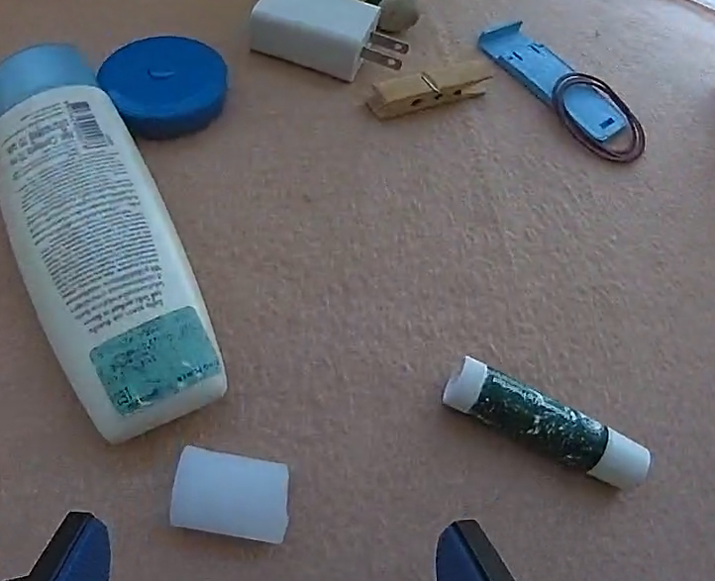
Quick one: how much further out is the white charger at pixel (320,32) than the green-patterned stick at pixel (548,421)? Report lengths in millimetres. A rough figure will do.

57

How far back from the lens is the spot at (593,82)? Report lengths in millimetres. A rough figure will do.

278

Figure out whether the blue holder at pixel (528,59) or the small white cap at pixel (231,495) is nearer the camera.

small white cap

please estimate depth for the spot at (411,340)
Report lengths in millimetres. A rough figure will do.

190

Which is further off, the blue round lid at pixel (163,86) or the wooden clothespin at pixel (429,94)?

wooden clothespin

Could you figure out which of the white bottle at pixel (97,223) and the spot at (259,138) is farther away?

spot at (259,138)

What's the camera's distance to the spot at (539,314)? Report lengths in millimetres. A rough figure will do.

207

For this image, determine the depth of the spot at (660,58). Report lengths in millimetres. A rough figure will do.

330

